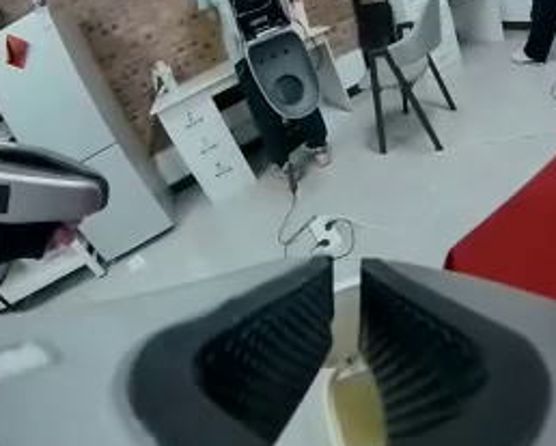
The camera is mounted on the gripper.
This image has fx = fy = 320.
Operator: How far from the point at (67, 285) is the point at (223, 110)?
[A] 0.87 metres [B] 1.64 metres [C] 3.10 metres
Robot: B
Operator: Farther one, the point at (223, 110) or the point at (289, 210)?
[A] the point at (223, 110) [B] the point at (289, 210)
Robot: A
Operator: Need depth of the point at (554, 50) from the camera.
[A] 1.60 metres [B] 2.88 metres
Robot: A
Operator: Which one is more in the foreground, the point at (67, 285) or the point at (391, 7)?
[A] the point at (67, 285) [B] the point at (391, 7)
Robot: B
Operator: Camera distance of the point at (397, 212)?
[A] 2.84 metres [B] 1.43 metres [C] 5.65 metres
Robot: B
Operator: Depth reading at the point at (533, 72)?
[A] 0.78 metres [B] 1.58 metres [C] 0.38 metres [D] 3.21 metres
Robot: B
